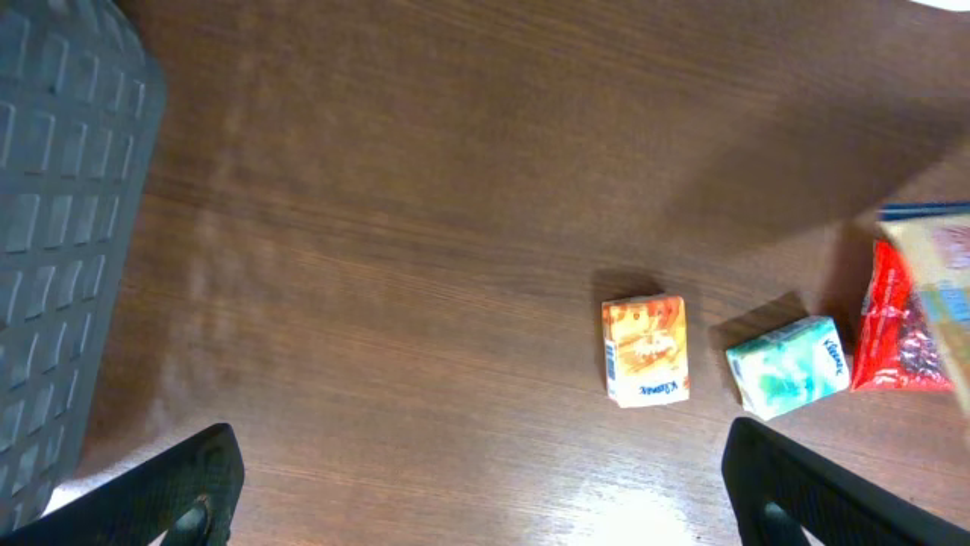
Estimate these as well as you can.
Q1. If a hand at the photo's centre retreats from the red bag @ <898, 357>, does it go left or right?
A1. left

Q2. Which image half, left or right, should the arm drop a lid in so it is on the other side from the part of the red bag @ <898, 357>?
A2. left

